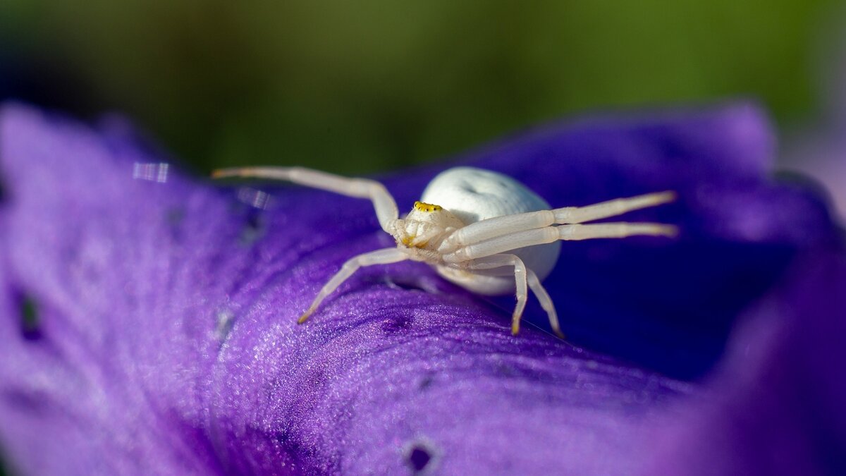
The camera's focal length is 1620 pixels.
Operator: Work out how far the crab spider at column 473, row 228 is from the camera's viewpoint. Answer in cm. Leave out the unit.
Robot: 7.0
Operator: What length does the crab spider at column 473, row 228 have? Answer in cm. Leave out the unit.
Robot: 2.0
